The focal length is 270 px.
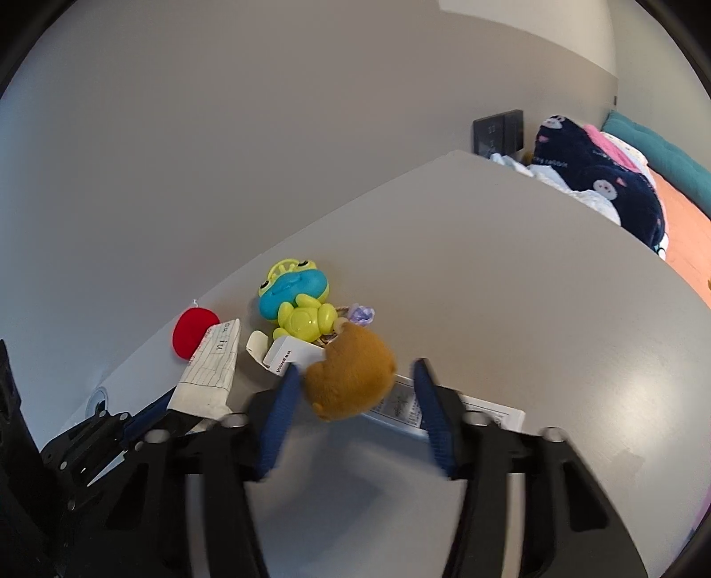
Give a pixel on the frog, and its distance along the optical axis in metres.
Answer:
(301, 300), 0.176 metres

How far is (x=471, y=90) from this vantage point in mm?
276

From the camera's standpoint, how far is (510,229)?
8.47 inches

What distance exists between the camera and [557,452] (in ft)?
0.18

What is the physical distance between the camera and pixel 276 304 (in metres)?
0.18

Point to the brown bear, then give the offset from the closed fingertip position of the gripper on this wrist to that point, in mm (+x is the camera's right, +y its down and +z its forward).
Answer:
(351, 378), offset (-3, -6, -27)

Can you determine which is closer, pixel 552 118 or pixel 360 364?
pixel 360 364

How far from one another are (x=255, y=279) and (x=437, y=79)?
0.32 meters

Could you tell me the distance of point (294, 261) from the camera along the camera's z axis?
0.702ft

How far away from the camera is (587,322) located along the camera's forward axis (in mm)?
144

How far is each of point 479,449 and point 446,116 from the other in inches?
14.53

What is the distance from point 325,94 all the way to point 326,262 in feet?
0.53

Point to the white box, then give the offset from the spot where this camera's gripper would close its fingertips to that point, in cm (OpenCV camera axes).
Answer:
(400,404), offset (2.1, 1.5, -0.4)

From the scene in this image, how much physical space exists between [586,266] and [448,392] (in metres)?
0.19

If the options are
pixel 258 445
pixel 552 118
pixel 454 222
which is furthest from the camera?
pixel 552 118

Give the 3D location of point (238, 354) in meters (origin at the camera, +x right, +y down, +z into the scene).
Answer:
(-0.089, 0.042, 0.192)

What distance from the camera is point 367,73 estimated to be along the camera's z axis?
201mm

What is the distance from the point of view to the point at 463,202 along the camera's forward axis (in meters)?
0.25

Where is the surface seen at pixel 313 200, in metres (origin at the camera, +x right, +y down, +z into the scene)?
(-0.042, -0.100, 0.262)

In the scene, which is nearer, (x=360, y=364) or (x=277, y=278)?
(x=360, y=364)
